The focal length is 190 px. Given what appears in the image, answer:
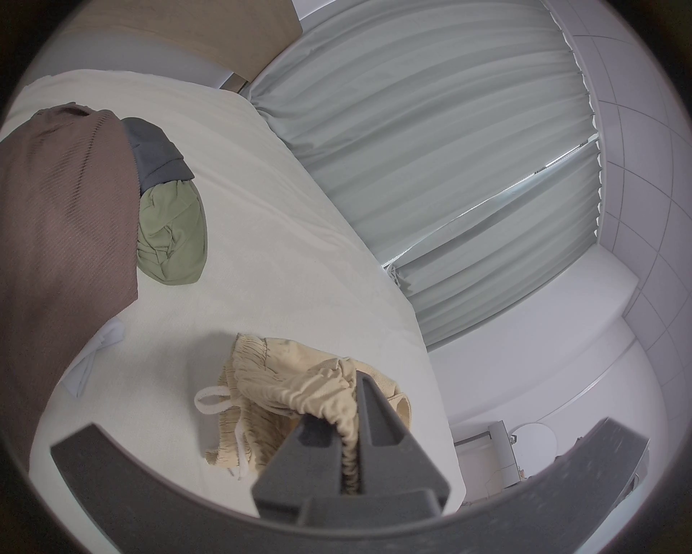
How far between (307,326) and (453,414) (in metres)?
2.186

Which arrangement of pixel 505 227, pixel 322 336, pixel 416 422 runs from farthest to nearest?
pixel 505 227 → pixel 416 422 → pixel 322 336

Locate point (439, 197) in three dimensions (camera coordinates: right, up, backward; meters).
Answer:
(0.594, 0.513, -1.059)

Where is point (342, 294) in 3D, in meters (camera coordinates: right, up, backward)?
(-0.009, -0.049, -0.532)

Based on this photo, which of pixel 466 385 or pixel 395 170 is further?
pixel 466 385

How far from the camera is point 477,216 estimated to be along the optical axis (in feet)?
3.654

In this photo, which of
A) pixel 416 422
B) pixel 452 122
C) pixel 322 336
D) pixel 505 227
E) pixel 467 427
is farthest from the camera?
pixel 467 427

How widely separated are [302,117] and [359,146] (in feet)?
1.142

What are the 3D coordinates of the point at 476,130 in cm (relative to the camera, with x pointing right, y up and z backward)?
(77.2, 87.3, -77.8)

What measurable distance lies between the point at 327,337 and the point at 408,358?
55.9 centimetres

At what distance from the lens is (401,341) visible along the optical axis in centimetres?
79.6

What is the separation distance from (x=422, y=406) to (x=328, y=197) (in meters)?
1.172

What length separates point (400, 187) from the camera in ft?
3.405

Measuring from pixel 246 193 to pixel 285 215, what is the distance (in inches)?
4.87

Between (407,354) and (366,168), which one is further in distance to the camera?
(366,168)

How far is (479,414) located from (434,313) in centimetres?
126.4

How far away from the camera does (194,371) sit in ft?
0.471

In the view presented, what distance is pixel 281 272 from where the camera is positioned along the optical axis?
13.81 inches

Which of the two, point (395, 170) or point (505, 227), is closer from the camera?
point (395, 170)

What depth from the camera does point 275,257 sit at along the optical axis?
1.169 feet

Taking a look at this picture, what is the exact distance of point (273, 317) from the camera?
0.279 m

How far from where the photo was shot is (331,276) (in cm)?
52.6

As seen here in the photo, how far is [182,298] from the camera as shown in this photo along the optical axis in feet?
0.557
